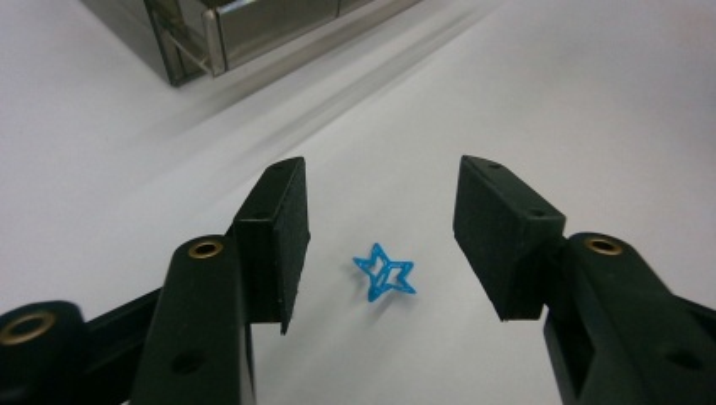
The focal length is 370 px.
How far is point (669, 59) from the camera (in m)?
0.309
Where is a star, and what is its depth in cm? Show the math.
Position in the image: (385, 274)
Edges: (380, 244), (388, 291)
Apparent size = √((388 - 380)² + (291 - 244)²) = 48 px
True size ≈ 2.2 cm
Distance = focal length × true size / apparent size = 370 × 2.2 / 48 = 17.0 cm
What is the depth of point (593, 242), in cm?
7.2
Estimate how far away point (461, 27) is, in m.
0.287
